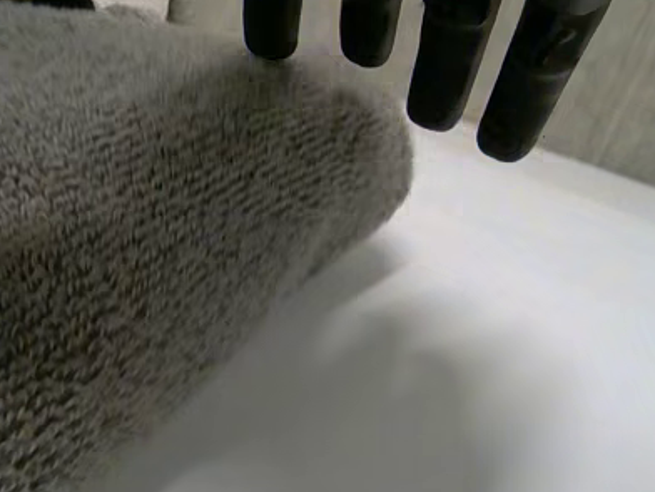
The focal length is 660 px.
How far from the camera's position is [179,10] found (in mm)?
874

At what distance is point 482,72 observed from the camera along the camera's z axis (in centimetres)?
66.2

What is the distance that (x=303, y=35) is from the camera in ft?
2.54

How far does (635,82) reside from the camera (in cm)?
59.6
